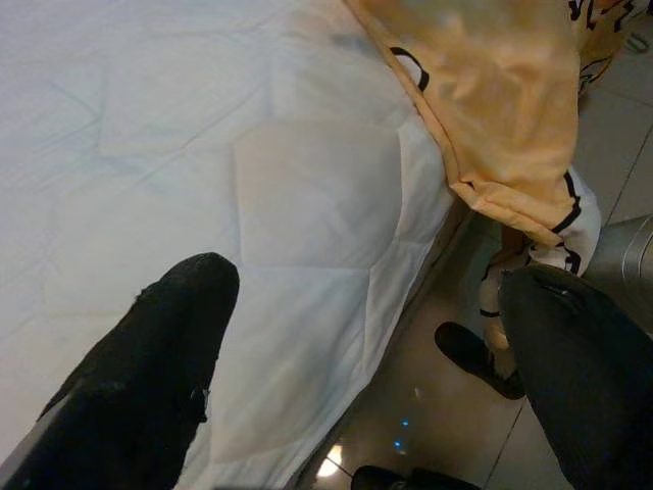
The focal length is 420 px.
[request] How much farther from the camera is point (381,295) than point (227,377)?
[reply] 0.065 m
[request] How much farther from the camera is point (389,261) than point (621,332)?
[reply] 0.221 m
[request] Please determine how far apart point (381,295) and point (389,261) are.
[reply] 0.024 m
[request] Work out how far point (354,356) is from the camera's viewpoint.
[reply] 0.284 m
[request] Kindly provide the distance between point (227,377) and point (621,332).
[reply] 0.197 m
[request] How far away does point (398,238) sit from the point where this was shot?
[reply] 0.294 m
